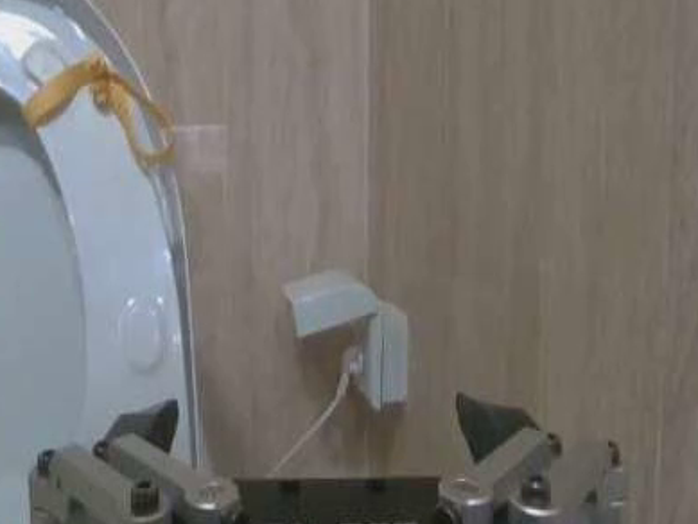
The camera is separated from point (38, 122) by 0.490 m.
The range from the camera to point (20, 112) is 0.507 m.
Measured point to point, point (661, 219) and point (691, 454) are 0.113 m apart.
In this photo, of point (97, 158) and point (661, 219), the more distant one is point (97, 158).
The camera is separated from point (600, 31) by 0.456 m.
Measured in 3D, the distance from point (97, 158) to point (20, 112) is 0.085 m.
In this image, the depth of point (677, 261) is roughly 0.393 m.
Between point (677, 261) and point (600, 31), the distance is 0.147 m.
